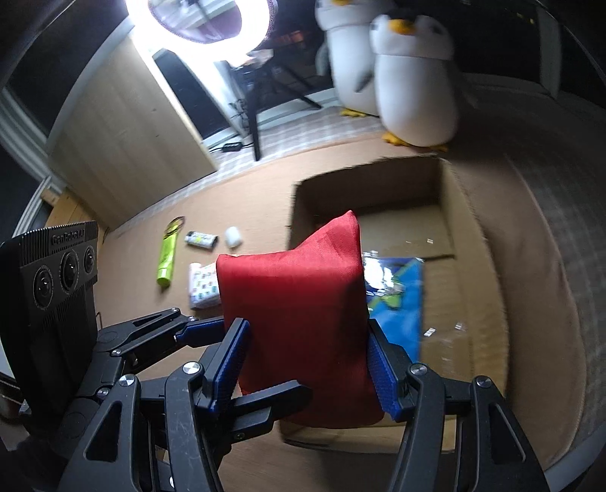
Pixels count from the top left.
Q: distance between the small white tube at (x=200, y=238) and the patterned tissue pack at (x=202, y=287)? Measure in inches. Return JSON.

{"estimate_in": 4.4}

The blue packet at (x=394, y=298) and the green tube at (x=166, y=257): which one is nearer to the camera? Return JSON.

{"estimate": "blue packet"}

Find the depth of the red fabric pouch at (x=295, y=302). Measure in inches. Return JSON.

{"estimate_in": 4.2}

